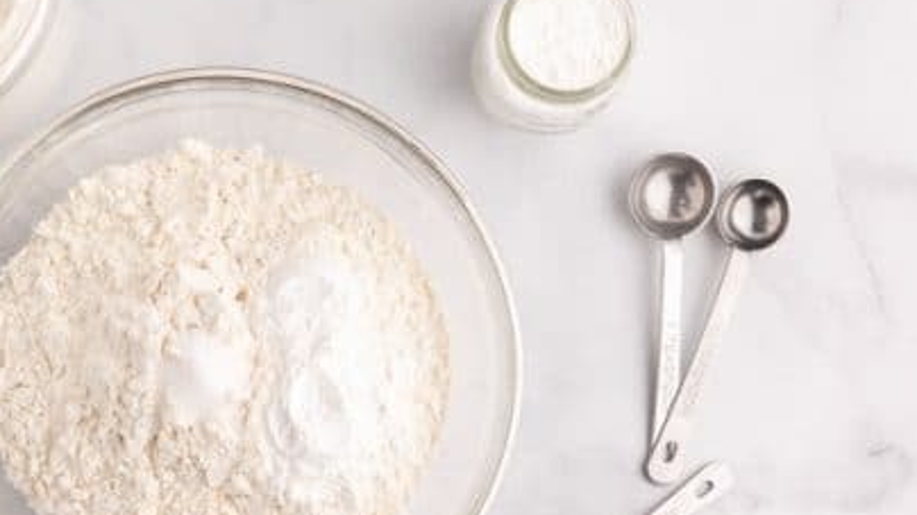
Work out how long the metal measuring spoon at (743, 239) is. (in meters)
~0.116 meters
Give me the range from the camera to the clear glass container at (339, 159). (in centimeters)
~65.3 centimeters
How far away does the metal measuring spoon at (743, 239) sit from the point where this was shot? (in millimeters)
~671 millimeters
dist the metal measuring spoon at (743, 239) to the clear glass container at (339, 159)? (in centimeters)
~14.9 centimeters
